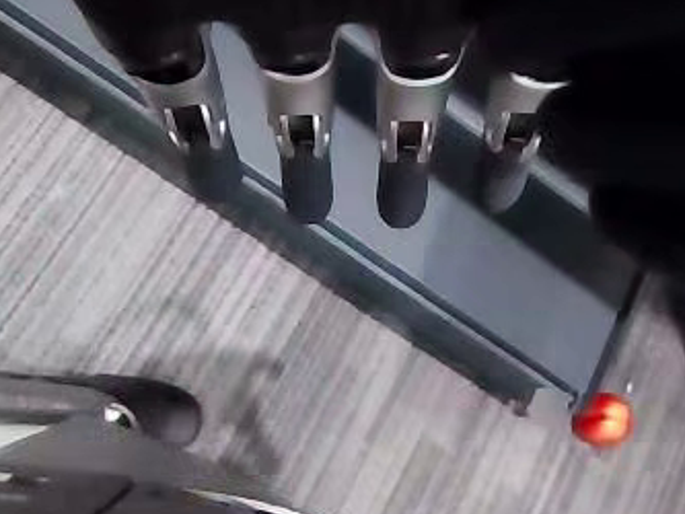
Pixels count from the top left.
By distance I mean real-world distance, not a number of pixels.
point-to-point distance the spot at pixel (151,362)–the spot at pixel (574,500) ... 49.8 centimeters
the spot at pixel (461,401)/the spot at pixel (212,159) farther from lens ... the spot at pixel (461,401)
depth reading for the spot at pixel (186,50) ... 11.2 centimeters
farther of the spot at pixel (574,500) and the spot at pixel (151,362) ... the spot at pixel (574,500)
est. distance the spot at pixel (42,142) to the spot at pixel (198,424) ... 28.7 centimeters
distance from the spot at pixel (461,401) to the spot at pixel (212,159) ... 57.5 centimeters
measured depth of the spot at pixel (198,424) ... 58.0 centimeters
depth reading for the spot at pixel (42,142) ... 59.5 centimeters
